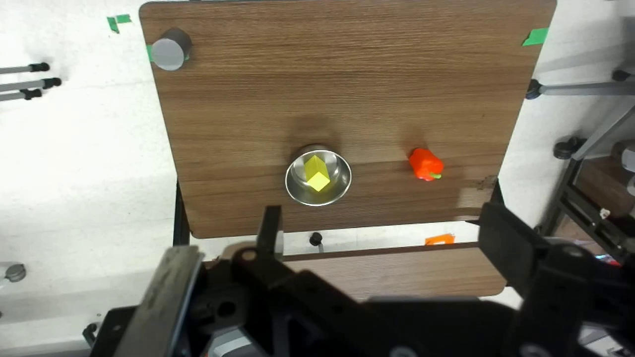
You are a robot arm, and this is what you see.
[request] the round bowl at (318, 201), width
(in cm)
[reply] 12.7 centimetres
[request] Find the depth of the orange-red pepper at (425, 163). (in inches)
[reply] 25.5 inches
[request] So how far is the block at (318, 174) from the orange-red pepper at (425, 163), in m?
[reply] 0.192 metres
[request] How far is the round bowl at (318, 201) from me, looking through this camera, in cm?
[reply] 71.0 centimetres
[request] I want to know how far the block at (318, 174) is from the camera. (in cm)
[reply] 64.9 centimetres
